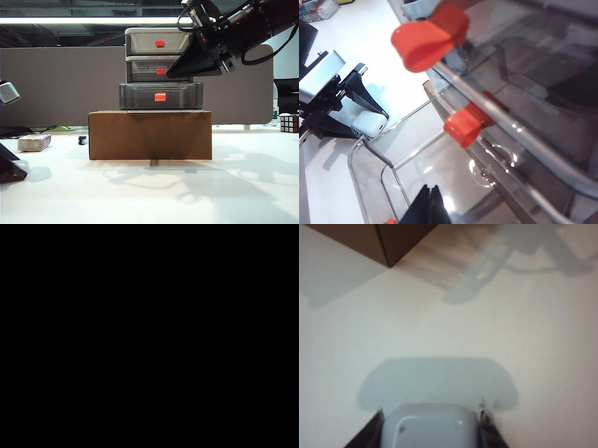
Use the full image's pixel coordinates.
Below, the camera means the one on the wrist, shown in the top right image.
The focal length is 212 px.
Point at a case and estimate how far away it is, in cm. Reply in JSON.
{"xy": [369, 124], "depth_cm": 34.4}
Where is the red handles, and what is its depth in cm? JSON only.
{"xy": [462, 124], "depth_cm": 9.7}
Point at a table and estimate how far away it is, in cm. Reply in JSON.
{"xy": [369, 60], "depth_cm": 50.8}
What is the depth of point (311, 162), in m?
0.364
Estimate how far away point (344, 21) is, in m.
0.710
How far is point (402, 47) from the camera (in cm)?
6.3
